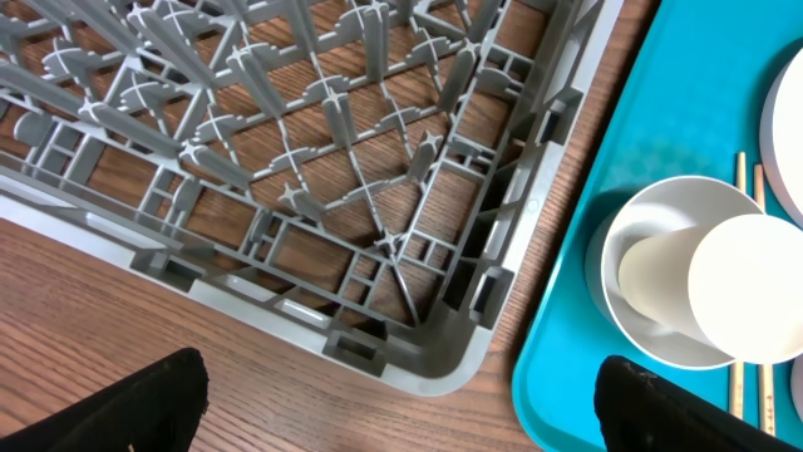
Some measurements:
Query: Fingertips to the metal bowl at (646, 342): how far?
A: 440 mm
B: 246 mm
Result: B: 246 mm
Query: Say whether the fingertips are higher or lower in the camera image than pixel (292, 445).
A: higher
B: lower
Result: A: higher
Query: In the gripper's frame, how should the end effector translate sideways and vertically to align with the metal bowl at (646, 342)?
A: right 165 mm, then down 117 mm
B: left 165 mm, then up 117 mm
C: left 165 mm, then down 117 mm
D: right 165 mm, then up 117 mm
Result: A: right 165 mm, then down 117 mm
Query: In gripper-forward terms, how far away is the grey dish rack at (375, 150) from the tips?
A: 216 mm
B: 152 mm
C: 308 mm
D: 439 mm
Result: A: 216 mm
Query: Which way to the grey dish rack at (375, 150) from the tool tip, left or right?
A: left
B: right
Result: A: left
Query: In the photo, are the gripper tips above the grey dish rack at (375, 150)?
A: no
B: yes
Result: A: no
